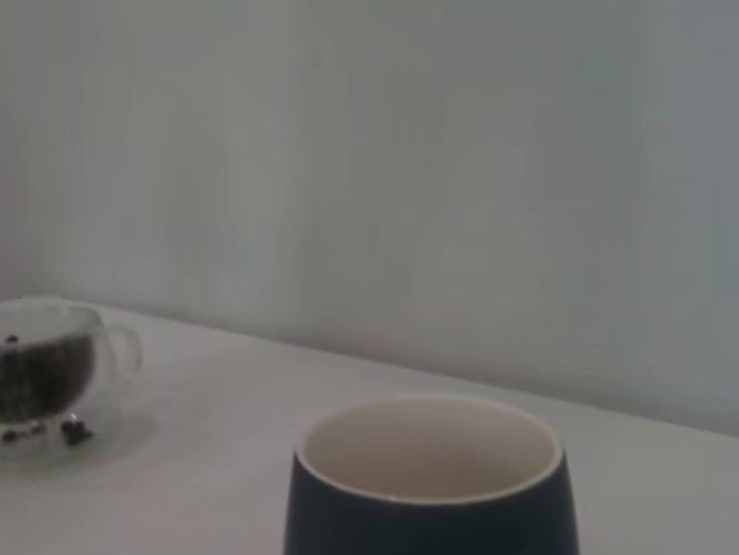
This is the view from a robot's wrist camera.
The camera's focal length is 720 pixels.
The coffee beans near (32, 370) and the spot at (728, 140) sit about 40.4 cm from each other.
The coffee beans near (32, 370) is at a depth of 37.7 cm.
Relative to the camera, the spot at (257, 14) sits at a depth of 55.5 cm.
